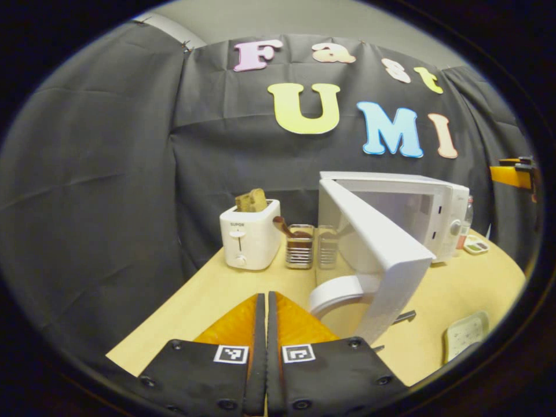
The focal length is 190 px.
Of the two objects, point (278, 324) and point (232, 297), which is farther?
point (232, 297)

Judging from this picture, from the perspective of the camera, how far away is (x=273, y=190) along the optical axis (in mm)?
862

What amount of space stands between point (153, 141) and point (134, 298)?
0.764m

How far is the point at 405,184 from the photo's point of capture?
1.269ft

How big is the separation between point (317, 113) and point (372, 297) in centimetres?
92.1

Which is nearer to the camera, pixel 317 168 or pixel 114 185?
pixel 114 185

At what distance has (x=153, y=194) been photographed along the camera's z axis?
659mm

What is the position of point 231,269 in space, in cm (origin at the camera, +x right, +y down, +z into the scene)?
(-13.7, 20.4, 50.7)

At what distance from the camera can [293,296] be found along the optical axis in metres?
0.389

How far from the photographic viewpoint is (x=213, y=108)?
0.752m

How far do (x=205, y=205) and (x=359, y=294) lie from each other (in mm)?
869

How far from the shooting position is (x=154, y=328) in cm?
23.0

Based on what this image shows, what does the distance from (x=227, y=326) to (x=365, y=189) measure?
0.430 metres

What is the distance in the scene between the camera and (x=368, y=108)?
2.364 ft

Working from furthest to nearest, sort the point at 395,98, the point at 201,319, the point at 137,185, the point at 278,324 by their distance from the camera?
the point at 395,98
the point at 137,185
the point at 201,319
the point at 278,324

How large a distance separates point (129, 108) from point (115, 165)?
285 mm

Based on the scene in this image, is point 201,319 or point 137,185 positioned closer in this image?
point 201,319

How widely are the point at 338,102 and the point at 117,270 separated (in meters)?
1.267

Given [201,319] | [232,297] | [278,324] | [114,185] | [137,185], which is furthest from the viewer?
[137,185]

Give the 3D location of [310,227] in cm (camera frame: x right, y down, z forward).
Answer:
(9.8, 6.5, 54.1)

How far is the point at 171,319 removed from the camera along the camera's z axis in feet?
0.877

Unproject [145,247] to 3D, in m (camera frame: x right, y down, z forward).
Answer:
(-0.537, 0.180, 0.592)

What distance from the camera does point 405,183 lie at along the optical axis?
386 millimetres
